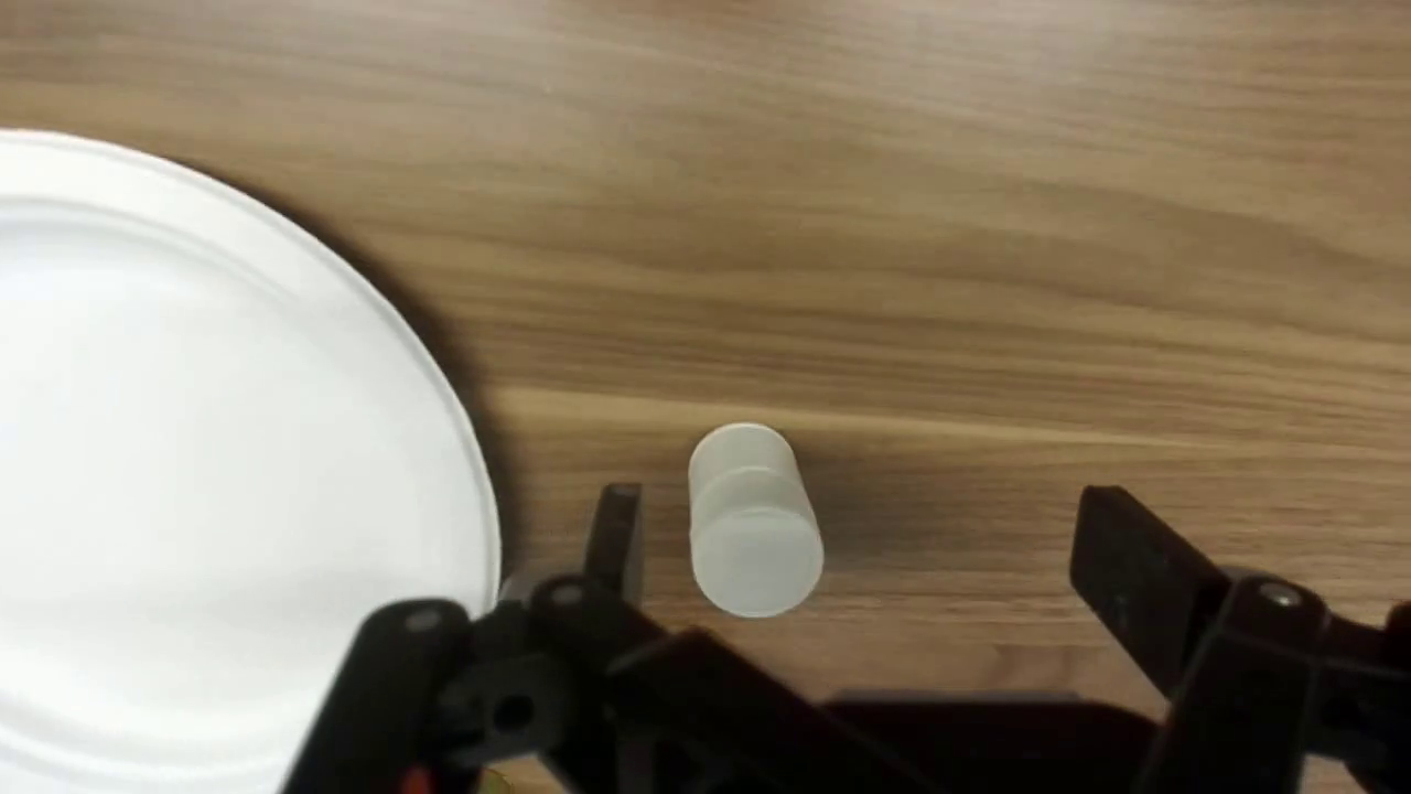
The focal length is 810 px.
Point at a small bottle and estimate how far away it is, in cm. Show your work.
Position in the image: (754, 530)
Opposite edges: (689, 521), (815, 519)
Apparent span = sqrt((815 - 689)^2 + (521 - 519)^2) = 126 px
Real span ≈ 3.1 cm
Distance from the camera = focal length * real span / apparent span = 810 * 3.1 / 126 = 19.9 cm
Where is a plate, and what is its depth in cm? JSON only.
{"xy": [221, 442], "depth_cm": 23.8}
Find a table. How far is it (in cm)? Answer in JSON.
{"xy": [936, 276], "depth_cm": 22.7}
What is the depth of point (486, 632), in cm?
11.3
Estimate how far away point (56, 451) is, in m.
0.24
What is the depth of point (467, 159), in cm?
21.2
